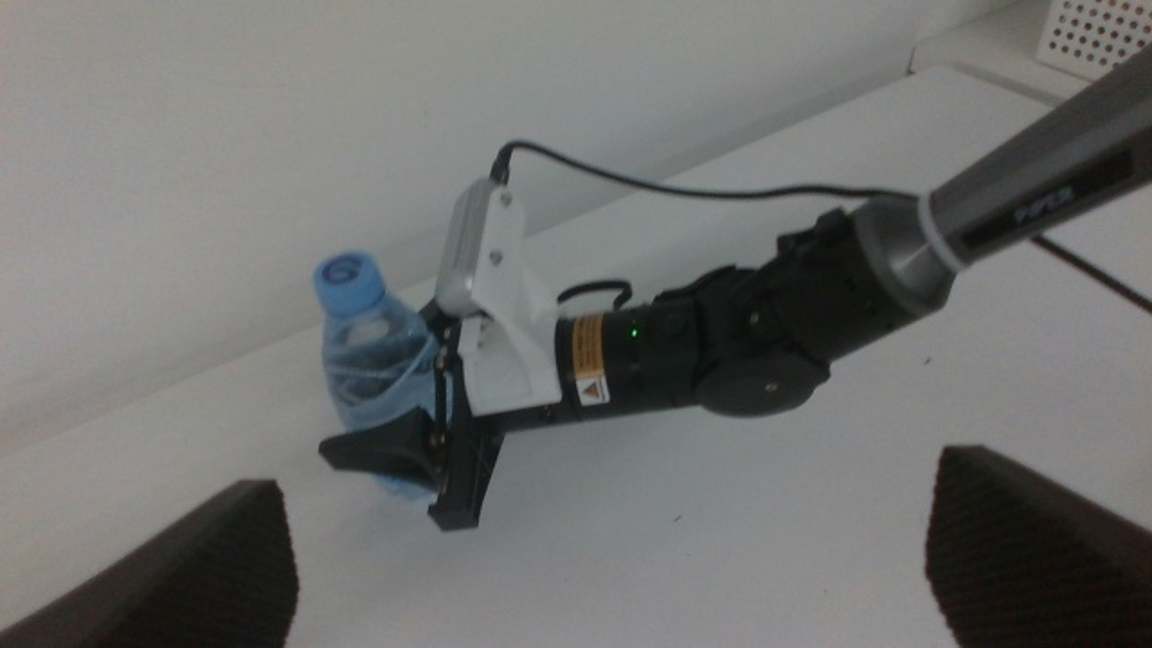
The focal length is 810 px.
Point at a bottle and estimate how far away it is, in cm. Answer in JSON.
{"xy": [382, 348], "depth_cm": 41.3}
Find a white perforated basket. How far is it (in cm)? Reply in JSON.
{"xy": [1098, 29], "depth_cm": 89.7}
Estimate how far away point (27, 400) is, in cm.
58.7
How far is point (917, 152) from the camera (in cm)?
78.0
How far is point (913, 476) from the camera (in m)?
0.52
